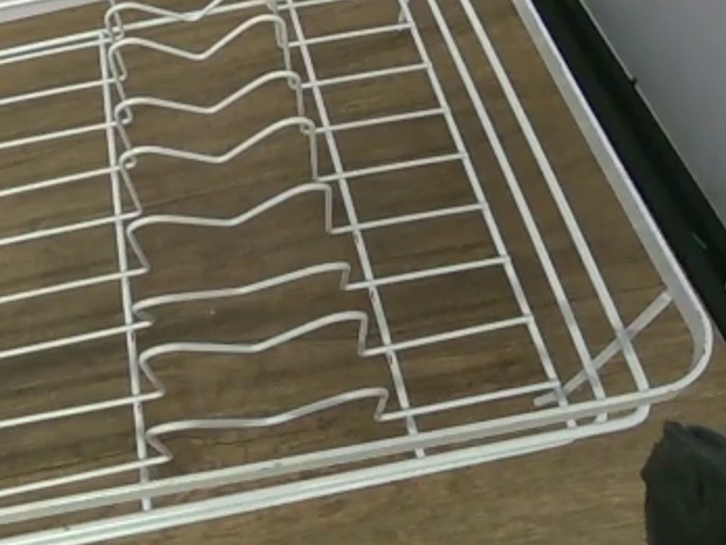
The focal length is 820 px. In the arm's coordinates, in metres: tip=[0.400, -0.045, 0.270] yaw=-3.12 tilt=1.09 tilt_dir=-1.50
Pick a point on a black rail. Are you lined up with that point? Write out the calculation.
Black rail: at (674, 203)
Going straight down, the gripper lands: below the image
Error right in the image: about 0.202 m
Error up in the image: about 0.234 m
Image right, in the arm's axes = (cos(yaw), sin(yaw)) = (cos(-3.12), sin(-3.12)) = (-1.000, -0.022)
Image up, in the arm's axes = (-sin(yaw), cos(yaw)) = (0.022, -1.000)
Move = error right * image right + error up * image up = 0.202 * (-1.000, -0.022) + 0.234 * (0.022, -1.000) = (-0.197, -0.238) m
New position = tip + move = (0.400, -0.045) + (-0.197, -0.238) = (0.203, -0.283) m
Length of the move = sqrt((-0.197)^2 + (-0.238)^2) = 0.309 m
Lined up (within 0.02 m)? 0.309 >= 0.02, so no
